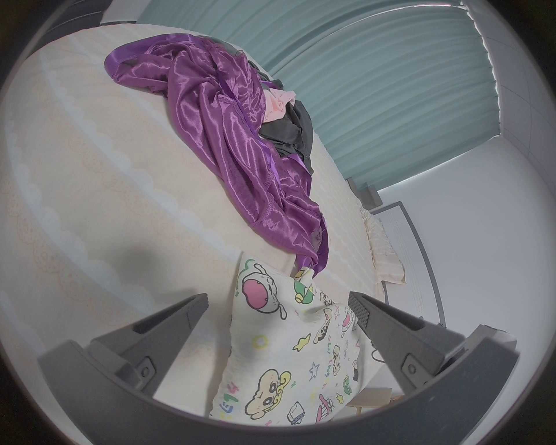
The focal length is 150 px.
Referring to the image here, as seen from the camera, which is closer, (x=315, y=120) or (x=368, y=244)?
(x=368, y=244)

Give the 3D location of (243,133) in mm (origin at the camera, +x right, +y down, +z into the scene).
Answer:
(-44, -115, 173)

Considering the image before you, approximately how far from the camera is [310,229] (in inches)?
9.66

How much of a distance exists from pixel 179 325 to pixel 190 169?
0.469ft

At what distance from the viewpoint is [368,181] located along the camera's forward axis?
1678mm

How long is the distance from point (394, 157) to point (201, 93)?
1.906m

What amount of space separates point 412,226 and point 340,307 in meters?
1.536

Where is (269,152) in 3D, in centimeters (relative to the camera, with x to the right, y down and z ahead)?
(-1.1, -9.8, 20.0)

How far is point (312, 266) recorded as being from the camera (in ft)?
0.785

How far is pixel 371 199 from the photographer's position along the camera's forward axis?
5.248ft

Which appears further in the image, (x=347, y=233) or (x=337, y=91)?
(x=337, y=91)

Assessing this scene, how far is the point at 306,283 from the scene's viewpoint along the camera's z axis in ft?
0.645

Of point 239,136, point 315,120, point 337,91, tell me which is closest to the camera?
point 239,136

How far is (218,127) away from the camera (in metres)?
0.146

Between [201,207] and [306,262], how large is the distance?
6.61 inches

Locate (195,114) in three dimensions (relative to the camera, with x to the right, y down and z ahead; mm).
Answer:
(-95, -125, 137)

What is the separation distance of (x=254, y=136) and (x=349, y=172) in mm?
1708

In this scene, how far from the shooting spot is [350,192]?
1.240 metres

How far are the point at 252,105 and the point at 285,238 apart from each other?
0.803 ft

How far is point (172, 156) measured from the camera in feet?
0.421

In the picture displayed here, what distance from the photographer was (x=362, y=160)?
1420 millimetres

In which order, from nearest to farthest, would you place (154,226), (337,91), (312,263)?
(154,226) < (312,263) < (337,91)

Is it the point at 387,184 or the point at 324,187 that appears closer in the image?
the point at 324,187
